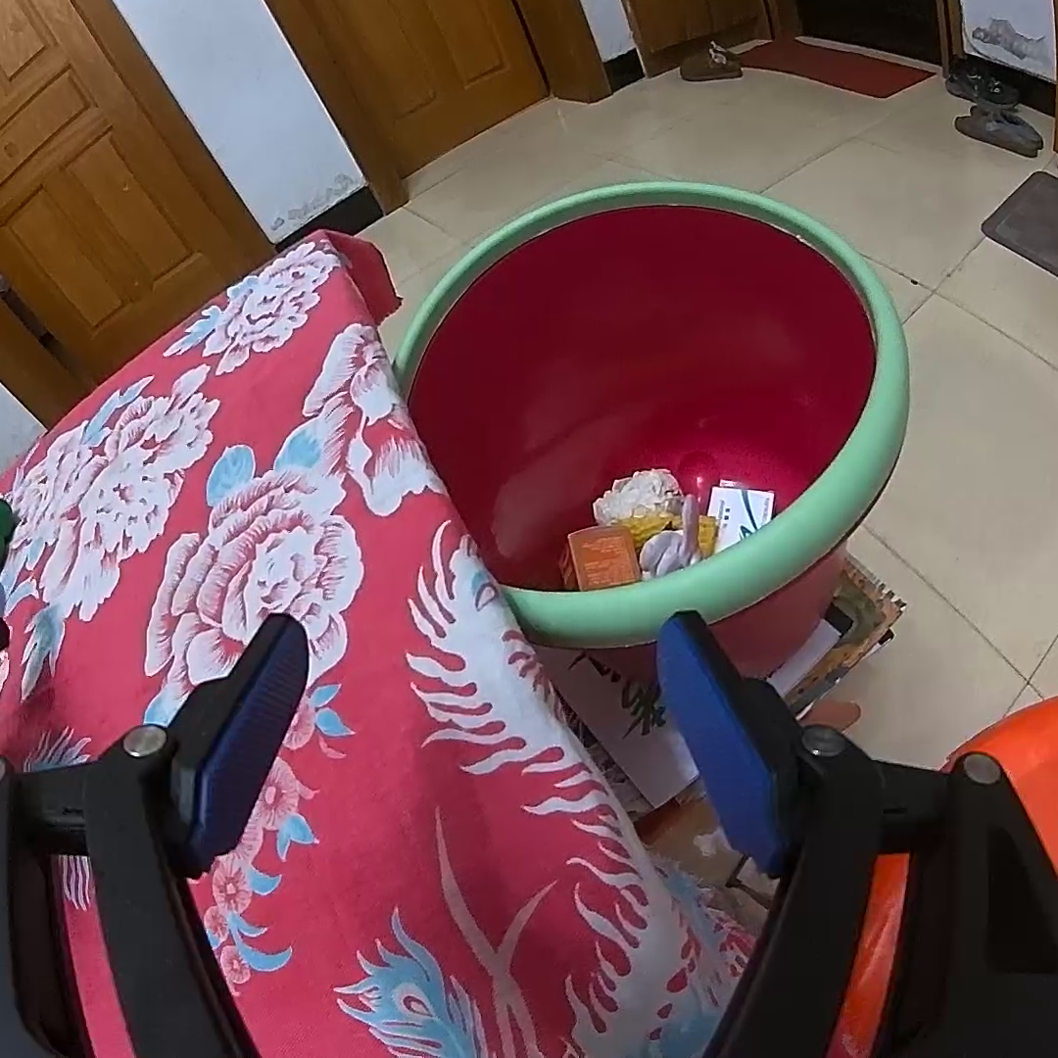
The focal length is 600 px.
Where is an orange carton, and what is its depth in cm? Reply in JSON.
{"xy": [601, 555], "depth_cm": 39.4}
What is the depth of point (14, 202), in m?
1.422
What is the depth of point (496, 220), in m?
1.528
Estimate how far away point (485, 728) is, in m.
0.150
